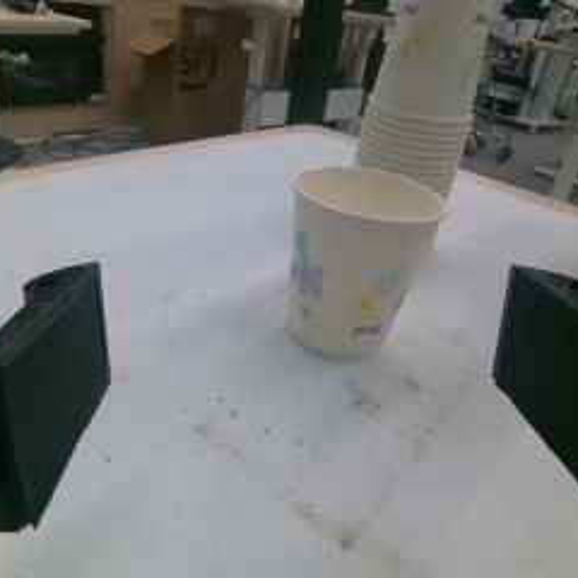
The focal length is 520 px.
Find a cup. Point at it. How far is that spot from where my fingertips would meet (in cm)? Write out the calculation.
Where the fingertips would meet: at (300, 323), depth ≈ 11.4 cm
Cup: at (355, 302), depth ≈ 24.2 cm
Forward = object depth − fingertip depth = 24.2 − 11.4 = 12.8 cm
Right of the fingertips ≈ 3.6 cm
Down from the fingertips ≈ -0.1 cm
Total distance = √(forward² + right² + down²) = √(12.8² + 3.6² + (-0.1)²) = 13.3 cm
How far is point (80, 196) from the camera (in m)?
0.407
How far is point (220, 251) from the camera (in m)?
0.355
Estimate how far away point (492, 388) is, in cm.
26.1
